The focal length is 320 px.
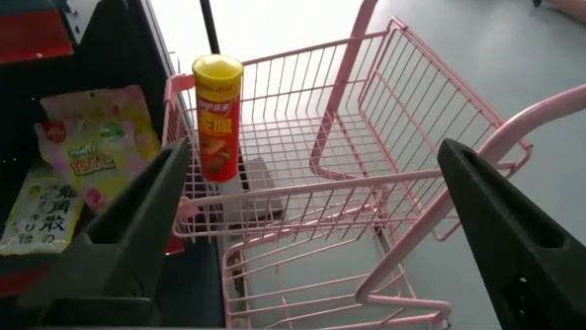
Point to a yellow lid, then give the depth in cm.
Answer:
(217, 66), 44.0 cm

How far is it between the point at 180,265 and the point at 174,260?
0.080ft

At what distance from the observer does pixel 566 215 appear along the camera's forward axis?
1.364 m

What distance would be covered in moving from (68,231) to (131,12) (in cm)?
41.8

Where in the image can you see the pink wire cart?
(387, 171)

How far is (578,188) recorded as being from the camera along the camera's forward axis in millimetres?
1455

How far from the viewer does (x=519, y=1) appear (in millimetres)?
2696

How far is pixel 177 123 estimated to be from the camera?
0.589 m

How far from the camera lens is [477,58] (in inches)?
85.00

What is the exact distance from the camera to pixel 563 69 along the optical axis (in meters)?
2.081

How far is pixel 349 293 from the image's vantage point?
1.046 m

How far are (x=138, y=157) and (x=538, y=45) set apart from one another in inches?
107.96

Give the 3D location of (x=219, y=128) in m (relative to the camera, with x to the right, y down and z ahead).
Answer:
(-0.111, -0.055, 0.486)

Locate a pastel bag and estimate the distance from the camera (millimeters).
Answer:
(97, 140), 541 millimeters

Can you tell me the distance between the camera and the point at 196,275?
38.07 inches

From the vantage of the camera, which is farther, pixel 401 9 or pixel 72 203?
pixel 401 9

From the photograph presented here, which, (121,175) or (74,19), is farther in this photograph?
(121,175)

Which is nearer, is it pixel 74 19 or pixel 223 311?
pixel 74 19

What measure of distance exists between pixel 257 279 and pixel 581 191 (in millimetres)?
1465

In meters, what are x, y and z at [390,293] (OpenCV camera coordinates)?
(0.305, 0.404, 1.018)
